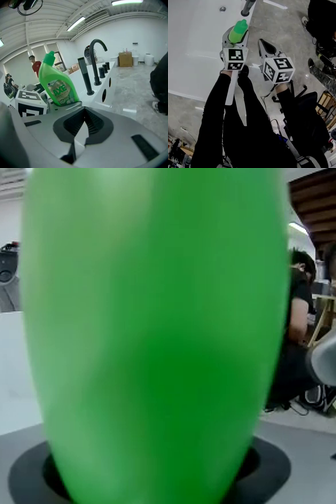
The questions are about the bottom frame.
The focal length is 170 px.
- viewer distance to the point at (4,228): 187.0 cm
- true distance the point at (30,411) to the point at (13,362): 29.3 cm
- greater camera distance (the point at (4,425), the point at (17,361)): the point at (17,361)
- the point at (13,362) z-depth: 69.0 cm
